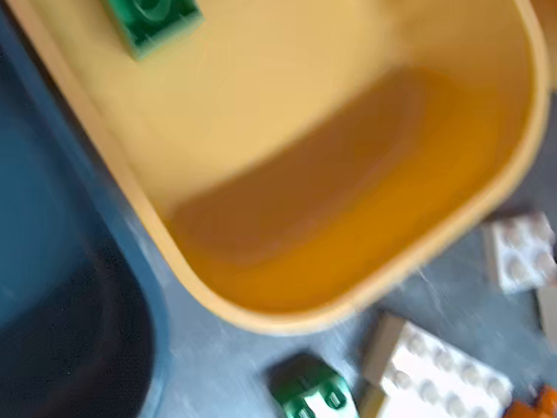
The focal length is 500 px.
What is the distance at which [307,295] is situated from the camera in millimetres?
194

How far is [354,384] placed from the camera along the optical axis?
0.868 ft

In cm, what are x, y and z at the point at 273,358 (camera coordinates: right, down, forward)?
(-0.5, 6.8, 24.8)

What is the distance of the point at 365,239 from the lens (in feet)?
0.716

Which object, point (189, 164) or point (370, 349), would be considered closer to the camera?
point (189, 164)

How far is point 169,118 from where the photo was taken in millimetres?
220

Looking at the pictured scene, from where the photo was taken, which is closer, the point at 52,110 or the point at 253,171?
the point at 52,110

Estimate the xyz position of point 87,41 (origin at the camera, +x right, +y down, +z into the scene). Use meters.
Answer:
(-0.083, -0.068, 0.204)

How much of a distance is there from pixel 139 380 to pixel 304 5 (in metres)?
0.174

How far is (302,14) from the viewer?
24.2 centimetres

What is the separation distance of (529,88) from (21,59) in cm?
18.5

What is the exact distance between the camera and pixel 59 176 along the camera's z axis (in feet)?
0.659

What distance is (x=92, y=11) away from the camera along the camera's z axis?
20.5 cm

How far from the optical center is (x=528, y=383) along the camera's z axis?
0.301m

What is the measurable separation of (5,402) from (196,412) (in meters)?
0.087

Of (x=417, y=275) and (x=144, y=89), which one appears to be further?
(x=417, y=275)

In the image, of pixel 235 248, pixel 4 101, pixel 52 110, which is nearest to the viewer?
pixel 52 110

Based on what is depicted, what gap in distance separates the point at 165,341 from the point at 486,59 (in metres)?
0.168

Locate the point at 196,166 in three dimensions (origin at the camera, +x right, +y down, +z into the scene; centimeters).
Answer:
(-3.9, -1.8, 22.6)

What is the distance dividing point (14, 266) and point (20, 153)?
1.81 inches

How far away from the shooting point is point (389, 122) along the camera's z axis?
260mm

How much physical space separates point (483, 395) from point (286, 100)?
0.164 metres

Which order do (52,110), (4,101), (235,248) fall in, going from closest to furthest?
(52,110)
(4,101)
(235,248)
